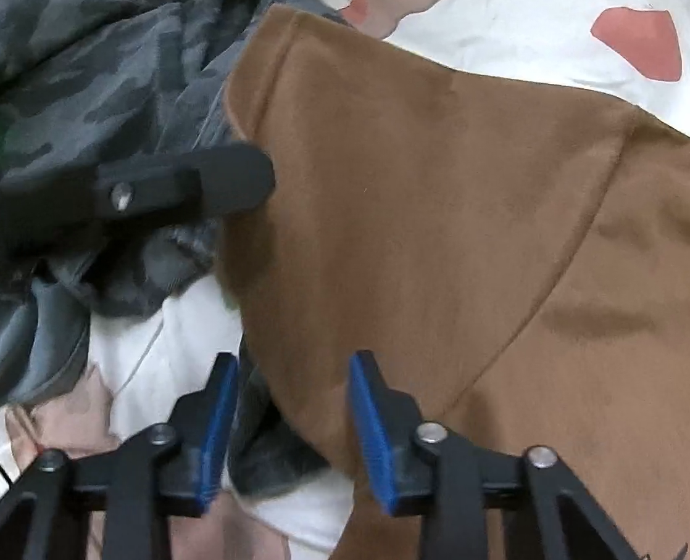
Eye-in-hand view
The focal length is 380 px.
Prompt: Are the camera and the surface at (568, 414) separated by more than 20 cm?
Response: No

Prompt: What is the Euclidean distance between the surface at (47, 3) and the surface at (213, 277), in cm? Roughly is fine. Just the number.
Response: 22

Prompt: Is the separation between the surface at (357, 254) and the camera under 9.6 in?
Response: Yes

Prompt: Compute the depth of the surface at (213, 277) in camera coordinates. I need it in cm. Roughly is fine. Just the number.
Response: 20

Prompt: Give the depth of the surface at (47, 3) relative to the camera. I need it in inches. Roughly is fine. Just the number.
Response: 5

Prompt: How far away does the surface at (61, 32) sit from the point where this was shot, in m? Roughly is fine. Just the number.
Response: 0.15

